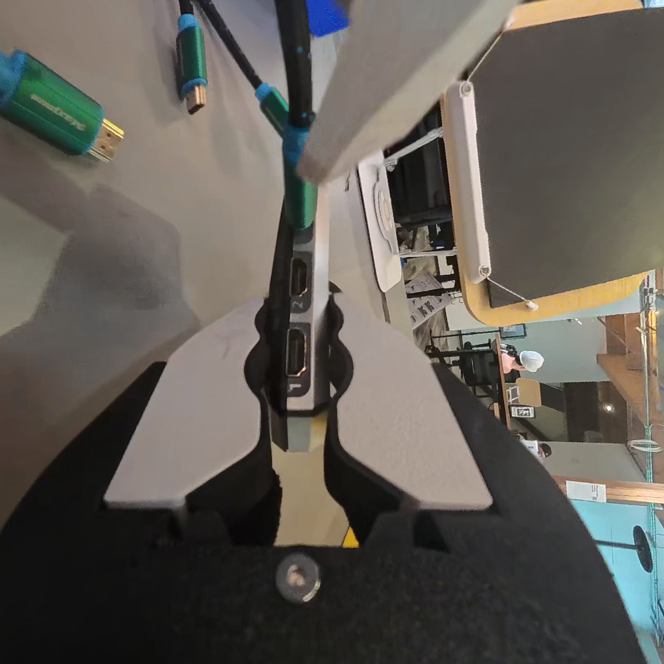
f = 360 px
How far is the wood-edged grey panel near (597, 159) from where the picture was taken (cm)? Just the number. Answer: 43.9
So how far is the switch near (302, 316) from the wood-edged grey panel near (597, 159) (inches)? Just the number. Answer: 19.3
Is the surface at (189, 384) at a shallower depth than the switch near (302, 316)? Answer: yes
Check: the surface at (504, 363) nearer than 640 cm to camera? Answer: yes
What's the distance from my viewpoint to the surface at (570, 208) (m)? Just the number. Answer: 0.442
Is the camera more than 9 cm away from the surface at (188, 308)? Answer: yes
